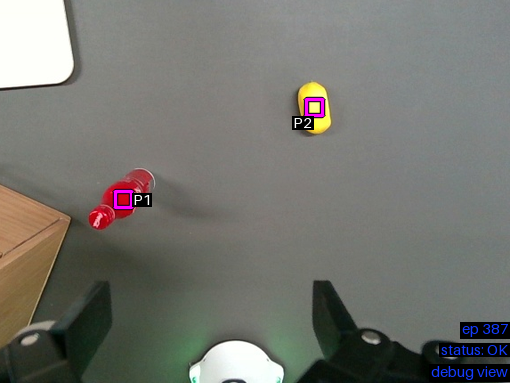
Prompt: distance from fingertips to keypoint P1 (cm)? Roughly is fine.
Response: 36

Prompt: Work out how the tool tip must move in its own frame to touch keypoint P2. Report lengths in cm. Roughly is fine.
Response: 14 to the right; 10 up; 40 forward

